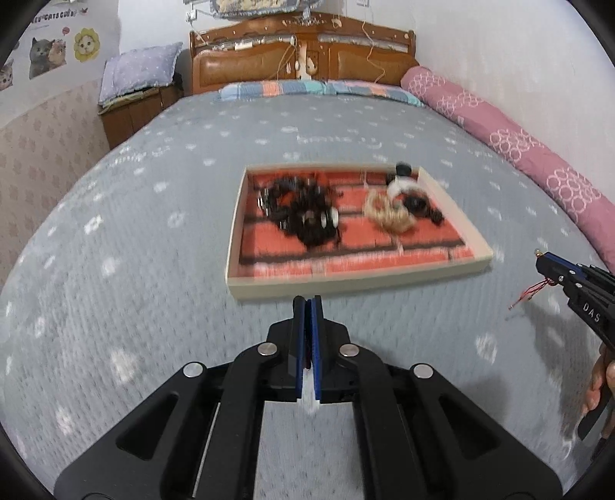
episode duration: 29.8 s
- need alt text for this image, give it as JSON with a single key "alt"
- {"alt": "Wrist camera view of a bed with a grey patterned cover, a cream-edged tray holding dark and beige items, and a wooden headboard behind"}
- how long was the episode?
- The episode lasted 29.8 s.
- How far do you reckon the spot at (462, 145) is from the shallow cream tray located at (346, 283)? Measure in cm.
- 80.9 centimeters
- Could you figure out which of the spot at (456, 308) and the spot at (281, 377) is farther away?
- The spot at (456, 308)
- Which is nearest the camera out of the spot at (436, 206) and the spot at (454, 127)?
- The spot at (436, 206)
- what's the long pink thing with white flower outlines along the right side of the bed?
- It looks like a long pink bolster or rolled fabric with a white floral pattern.
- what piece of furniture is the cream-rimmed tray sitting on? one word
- Bed
- What is the distance between the camera and the shallow cream tray located at (346, 283)? Measure in cm.
- 23.0 centimeters
